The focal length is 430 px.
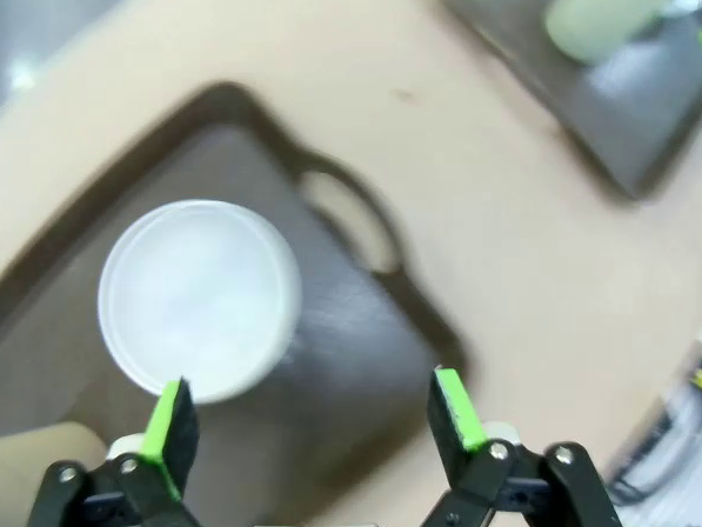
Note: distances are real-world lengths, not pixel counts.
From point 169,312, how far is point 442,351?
185 mm

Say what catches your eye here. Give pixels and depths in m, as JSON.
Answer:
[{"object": "white bowl", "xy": [199, 299], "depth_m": 0.267}]

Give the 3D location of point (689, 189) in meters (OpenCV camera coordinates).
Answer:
(0.350, -0.076, 0.338)

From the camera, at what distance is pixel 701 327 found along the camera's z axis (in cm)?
32.1

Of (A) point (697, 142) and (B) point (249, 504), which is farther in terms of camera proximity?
(A) point (697, 142)

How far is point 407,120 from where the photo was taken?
0.318m

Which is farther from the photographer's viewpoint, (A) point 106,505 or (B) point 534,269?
(B) point 534,269

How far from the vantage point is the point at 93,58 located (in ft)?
1.009

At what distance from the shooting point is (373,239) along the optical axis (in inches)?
11.96

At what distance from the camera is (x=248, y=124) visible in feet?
0.970

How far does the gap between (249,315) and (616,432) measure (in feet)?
1.045

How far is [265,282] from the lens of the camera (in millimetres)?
249

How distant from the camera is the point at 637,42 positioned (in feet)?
1.147

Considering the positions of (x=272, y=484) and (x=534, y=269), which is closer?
(x=272, y=484)

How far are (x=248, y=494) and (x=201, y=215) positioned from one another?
0.197 m

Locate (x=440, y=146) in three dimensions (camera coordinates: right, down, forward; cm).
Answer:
(6.9, -9.0, 31.8)

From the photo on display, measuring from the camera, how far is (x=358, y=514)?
278 millimetres

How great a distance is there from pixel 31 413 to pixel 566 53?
56.2 centimetres
